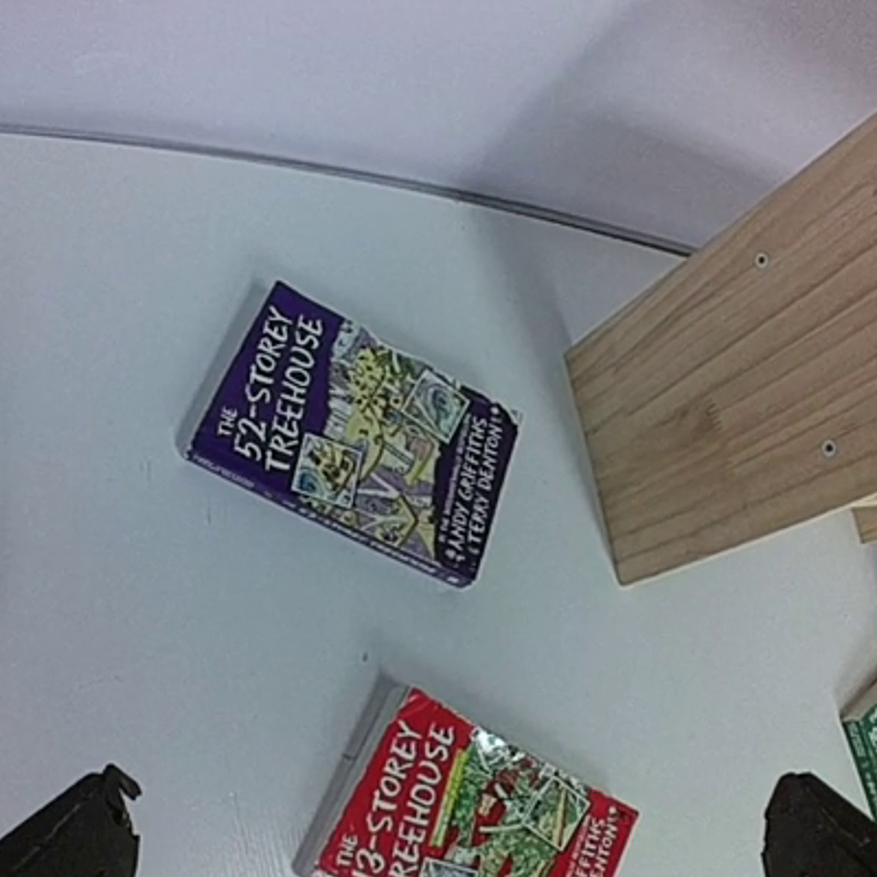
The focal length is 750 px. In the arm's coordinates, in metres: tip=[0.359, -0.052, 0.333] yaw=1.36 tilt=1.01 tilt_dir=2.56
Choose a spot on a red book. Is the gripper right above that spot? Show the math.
Red book: pixel (463, 838)
Spot straight below the gripper: (153, 780)
Error right in the image: about 0.179 m
Error up in the image: about -0.025 m
Image right, in the arm's axes = (cos(yaw), sin(yaw)) = (cos(1.36), sin(1.36)) = (0.209, 0.978)
Image up, in the arm's axes = (-sin(yaw), cos(yaw)) = (-0.978, 0.209)
Move = error right * image right + error up * image up = 0.179 * (0.209, 0.978) + (-0.025) * (-0.978, 0.209) = (0.062, 0.170) m
Goal = tip + move = (0.359, -0.052) + (0.062, 0.170) = (0.421, 0.118) m
Distance to move = sqrt(0.062^2 + 0.170^2) = 0.181 m
Lined up (within 0.02 m)? 0.181 >= 0.02, so no
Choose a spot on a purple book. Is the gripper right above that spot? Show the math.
Purple book: pixel (327, 422)
Spot straight below the gripper: (153, 780)
Error right in the image: about 0.077 m
Error up in the image: about 0.222 m
Image right, in the arm's axes = (cos(yaw), sin(yaw)) = (cos(1.36), sin(1.36)) = (0.209, 0.978)
Image up, in the arm's axes = (-sin(yaw), cos(yaw)) = (-0.978, 0.209)
Move = error right * image right + error up * image up = 0.077 * (0.209, 0.978) + 0.222 * (-0.978, 0.209) = (-0.201, 0.122) m
Goal = tip + move = (0.359, -0.052) + (-0.201, 0.122) = (0.158, 0.070) m
Distance to move = sqrt((-0.201)^2 + 0.122^2) = 0.235 m
Lined up (within 0.02 m)? 0.235 >= 0.02, so no
